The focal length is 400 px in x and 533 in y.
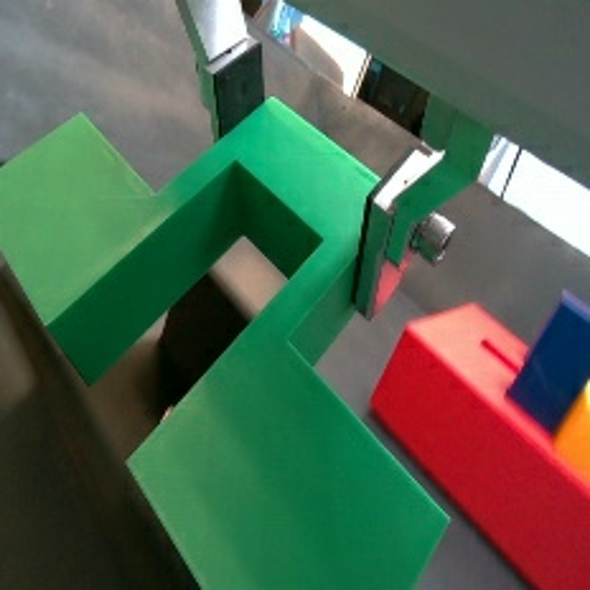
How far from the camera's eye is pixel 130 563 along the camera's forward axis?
122 mm

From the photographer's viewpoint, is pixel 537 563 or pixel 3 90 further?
pixel 3 90

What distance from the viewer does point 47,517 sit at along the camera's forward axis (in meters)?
0.12

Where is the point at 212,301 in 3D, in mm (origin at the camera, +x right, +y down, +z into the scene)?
(-38, 2, 181)

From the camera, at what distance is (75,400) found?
0.497ft

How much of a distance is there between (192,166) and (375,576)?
11.2cm

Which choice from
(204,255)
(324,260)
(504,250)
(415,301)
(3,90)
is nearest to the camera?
(324,260)

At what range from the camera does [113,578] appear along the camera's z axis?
117 millimetres

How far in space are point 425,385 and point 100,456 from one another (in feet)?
0.62

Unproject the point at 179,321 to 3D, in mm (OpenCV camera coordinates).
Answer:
(-57, 10, 193)

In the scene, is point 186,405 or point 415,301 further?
point 415,301

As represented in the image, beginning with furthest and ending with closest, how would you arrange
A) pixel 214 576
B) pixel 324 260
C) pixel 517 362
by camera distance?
pixel 517 362 > pixel 324 260 > pixel 214 576

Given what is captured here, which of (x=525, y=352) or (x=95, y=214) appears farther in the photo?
(x=525, y=352)

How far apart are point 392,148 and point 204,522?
561 mm

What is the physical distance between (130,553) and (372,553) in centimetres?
8.2

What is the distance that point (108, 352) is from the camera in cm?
13.5

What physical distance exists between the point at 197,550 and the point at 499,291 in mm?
508

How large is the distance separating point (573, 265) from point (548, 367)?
297mm

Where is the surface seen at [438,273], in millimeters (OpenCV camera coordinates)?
(194, -22, 543)

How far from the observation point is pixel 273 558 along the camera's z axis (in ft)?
0.28

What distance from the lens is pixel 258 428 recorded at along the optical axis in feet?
0.32

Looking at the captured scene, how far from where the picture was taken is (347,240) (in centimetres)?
12.5

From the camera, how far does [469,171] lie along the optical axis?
0.10 meters
